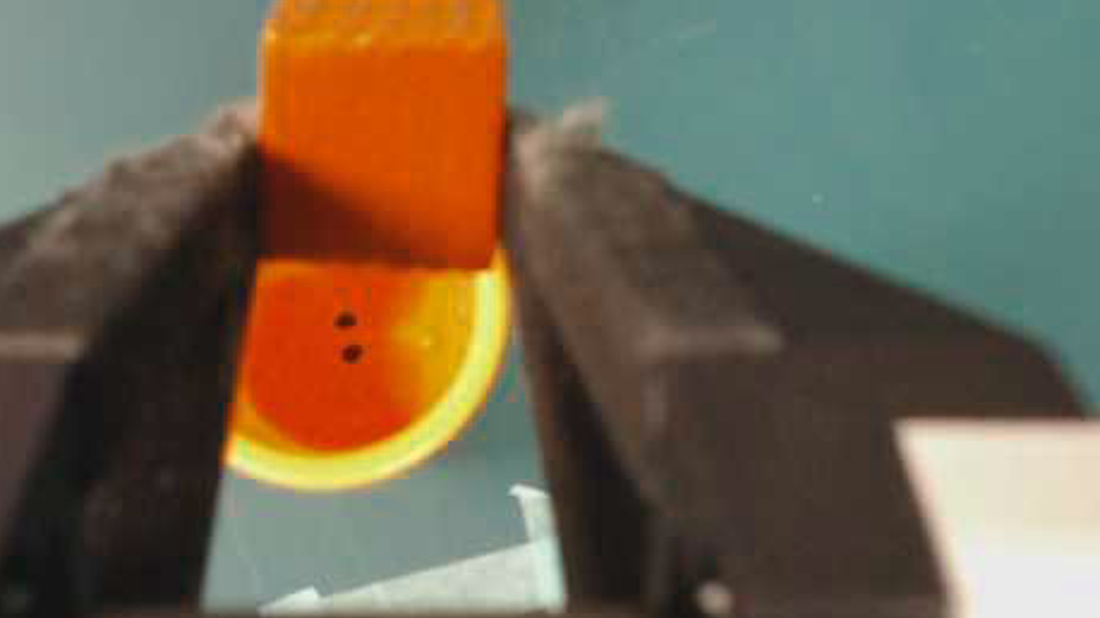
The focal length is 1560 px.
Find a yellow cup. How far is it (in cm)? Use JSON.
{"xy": [360, 382], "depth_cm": 25.5}
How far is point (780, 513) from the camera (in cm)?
7.7
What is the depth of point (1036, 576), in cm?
7.4
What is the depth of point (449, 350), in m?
0.253
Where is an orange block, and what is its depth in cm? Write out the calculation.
Location: (379, 120)
Edges: (263, 118), (502, 130)
Span in the image = sqrt((502 - 263)**2 + (130 - 118)**2) = 239 px
Actual span ~ 2.1 cm
Depth = focal length * actual span / span in the image = 1560 * 2.1 / 239 = 13.7 cm
